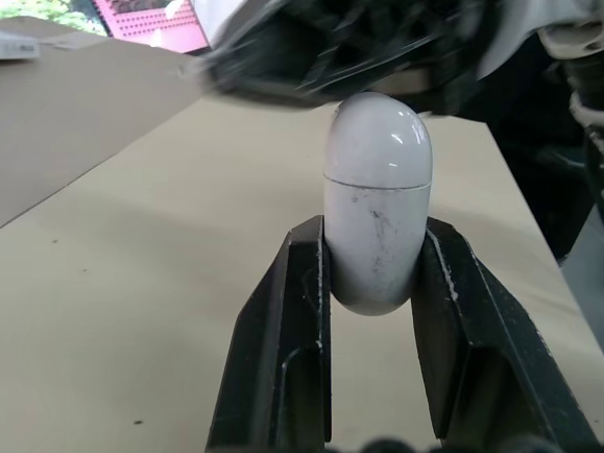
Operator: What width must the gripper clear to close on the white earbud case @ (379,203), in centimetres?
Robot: 1.9 centimetres
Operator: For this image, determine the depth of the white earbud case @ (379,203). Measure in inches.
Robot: 2.9 inches
